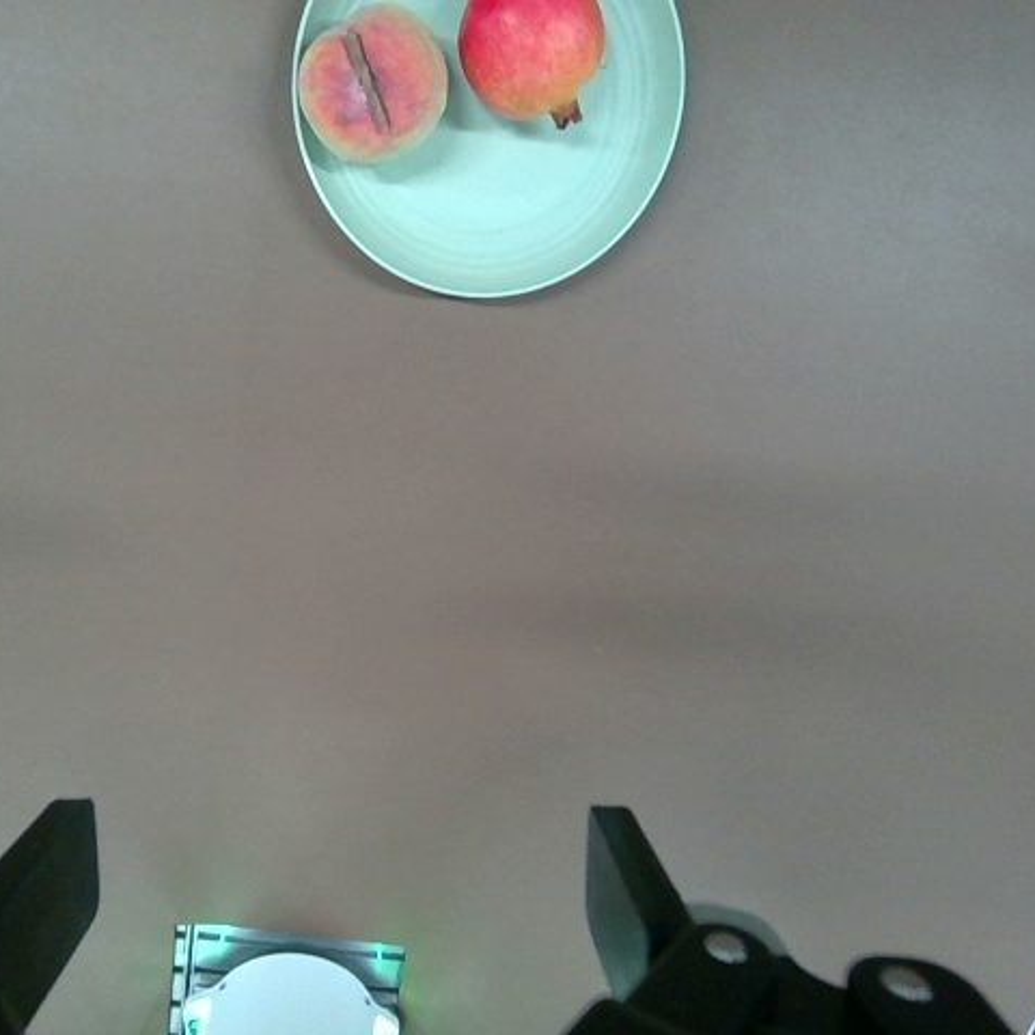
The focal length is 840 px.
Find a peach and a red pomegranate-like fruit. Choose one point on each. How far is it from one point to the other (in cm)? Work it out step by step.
Peach: at (371, 76), depth ≈ 44.3 cm
Red pomegranate-like fruit: at (531, 52), depth ≈ 44.2 cm
Gap in the image plane ≈ 8.6 cm
Depth gap = 44.3 − 44.2 = 0.1 cm
Distance = √(gap in the image plane² + depth gap²) = √(8.6² + 0.1²) = 8.6 cm
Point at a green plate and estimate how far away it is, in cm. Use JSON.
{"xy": [497, 210], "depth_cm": 51.9}
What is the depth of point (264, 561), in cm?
59.3
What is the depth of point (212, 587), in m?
0.60
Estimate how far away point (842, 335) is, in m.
0.55
